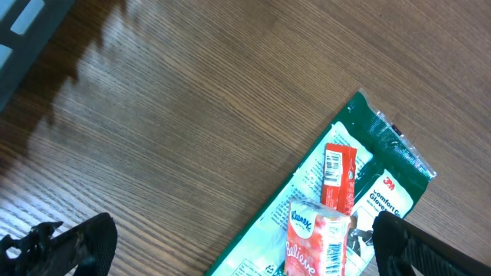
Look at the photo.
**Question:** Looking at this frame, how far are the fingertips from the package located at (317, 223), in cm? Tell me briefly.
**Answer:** About 11.3 cm.

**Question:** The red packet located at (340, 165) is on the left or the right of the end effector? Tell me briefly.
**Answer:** Confirmed: right.

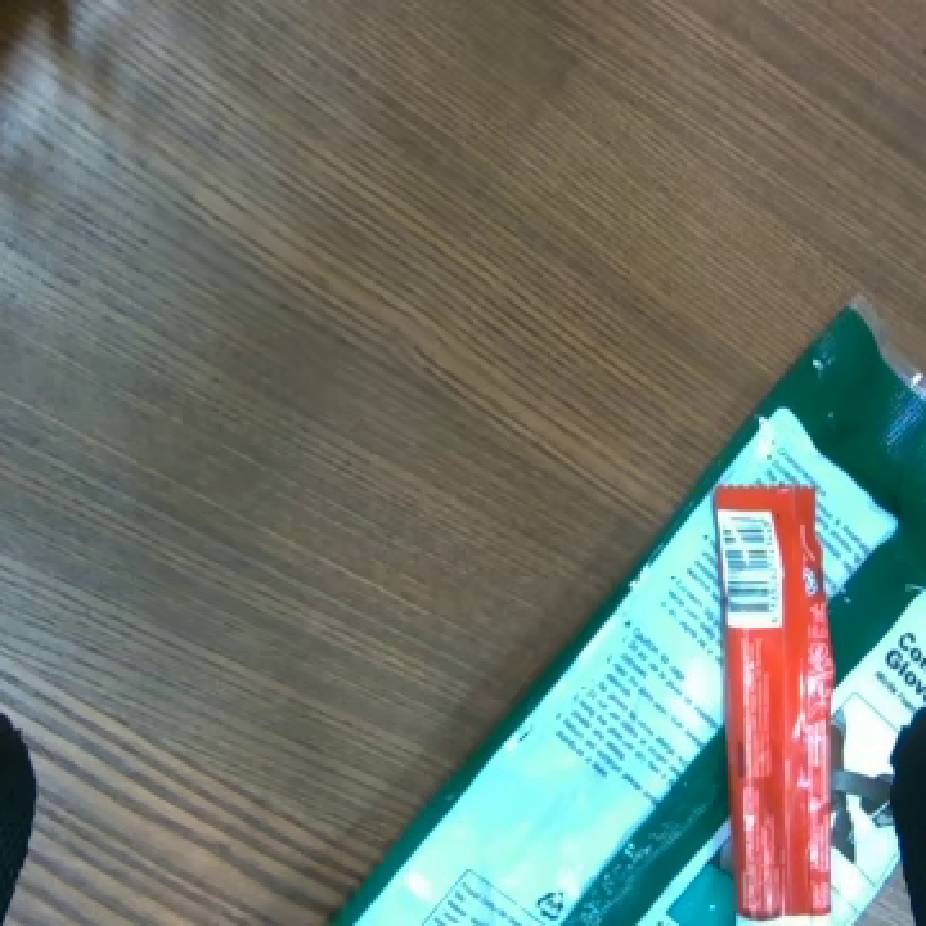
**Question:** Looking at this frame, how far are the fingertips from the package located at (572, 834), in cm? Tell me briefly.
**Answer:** About 15.6 cm.

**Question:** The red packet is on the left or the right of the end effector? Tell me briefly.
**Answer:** Confirmed: right.

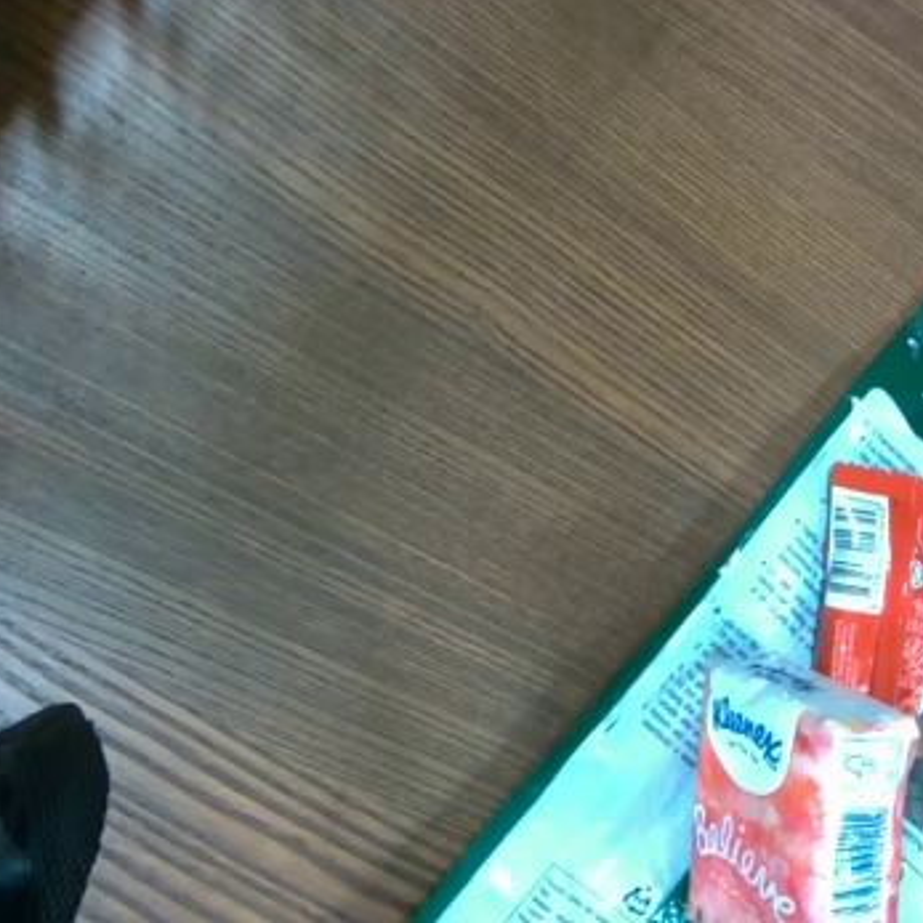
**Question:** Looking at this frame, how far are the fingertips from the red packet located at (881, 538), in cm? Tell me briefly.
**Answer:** About 16.5 cm.

